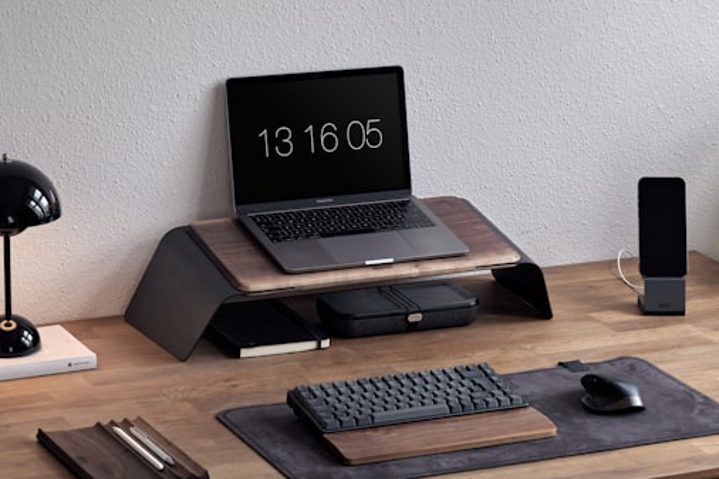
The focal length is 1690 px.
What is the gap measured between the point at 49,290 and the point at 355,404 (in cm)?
67

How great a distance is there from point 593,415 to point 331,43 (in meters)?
0.81

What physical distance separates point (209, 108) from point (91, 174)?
0.70 feet

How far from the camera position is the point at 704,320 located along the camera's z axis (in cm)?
271

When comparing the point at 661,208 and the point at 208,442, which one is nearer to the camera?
the point at 208,442

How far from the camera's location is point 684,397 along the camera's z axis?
2.36 m

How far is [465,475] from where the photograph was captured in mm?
2087

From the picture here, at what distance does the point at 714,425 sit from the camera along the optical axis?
2248 mm

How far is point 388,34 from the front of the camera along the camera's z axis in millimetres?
2778

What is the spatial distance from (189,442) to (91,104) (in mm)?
669

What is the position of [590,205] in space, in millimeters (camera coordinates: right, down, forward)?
(409, -60, 2984)

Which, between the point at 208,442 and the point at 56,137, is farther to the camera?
the point at 56,137

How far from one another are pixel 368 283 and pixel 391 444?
47 cm

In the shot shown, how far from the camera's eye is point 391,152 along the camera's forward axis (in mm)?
2786

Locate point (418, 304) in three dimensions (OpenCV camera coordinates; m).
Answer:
(0.09, 0.10, 2.63)

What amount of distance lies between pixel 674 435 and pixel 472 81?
33.7 inches

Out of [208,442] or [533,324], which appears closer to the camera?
[208,442]

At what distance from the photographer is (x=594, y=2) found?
2.90 metres

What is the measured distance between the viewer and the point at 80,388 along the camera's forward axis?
7.81ft

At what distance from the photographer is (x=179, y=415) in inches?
89.9

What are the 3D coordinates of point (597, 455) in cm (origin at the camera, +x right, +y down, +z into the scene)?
(30, 28, 216)
